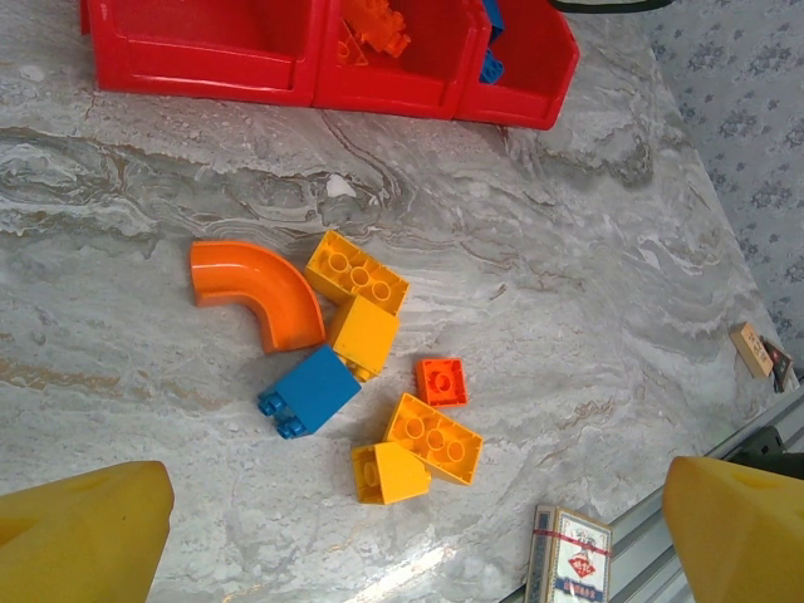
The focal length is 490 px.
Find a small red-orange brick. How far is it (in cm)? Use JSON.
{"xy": [442, 381], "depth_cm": 32.8}
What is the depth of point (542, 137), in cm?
49.3
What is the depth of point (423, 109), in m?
0.368
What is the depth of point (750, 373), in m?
0.570
